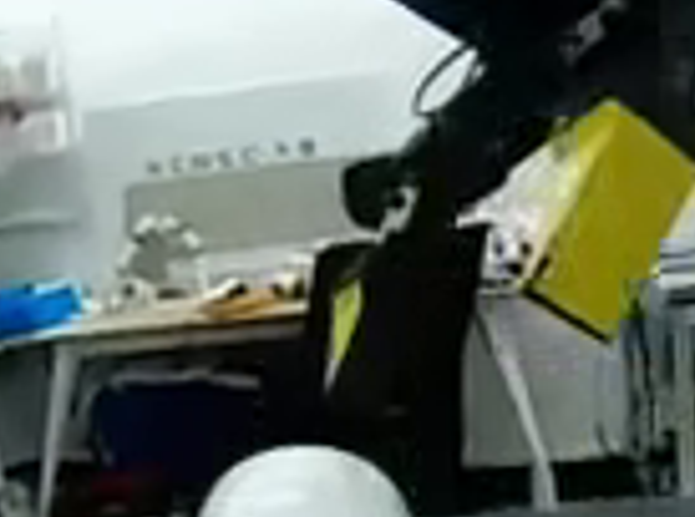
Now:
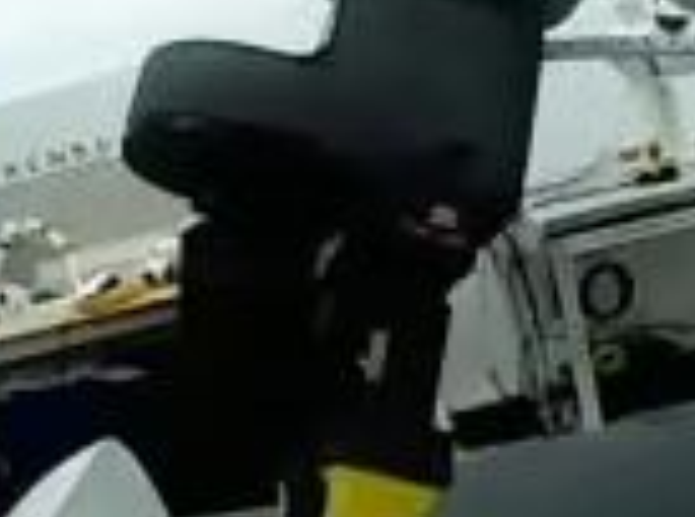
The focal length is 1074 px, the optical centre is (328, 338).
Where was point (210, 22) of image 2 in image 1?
[367, 49]
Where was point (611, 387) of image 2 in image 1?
out of view
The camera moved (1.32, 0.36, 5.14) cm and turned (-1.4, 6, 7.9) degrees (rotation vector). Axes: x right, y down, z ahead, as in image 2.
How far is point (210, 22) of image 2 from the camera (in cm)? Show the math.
Match in image 1: (367, 49)
Lens distortion: too large to triangulate
Estimated depth ~ 302.3 cm
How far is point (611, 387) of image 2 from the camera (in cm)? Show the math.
Match in image 1: out of view, so can't triangulate
Estimated depth ~ 269.8 cm
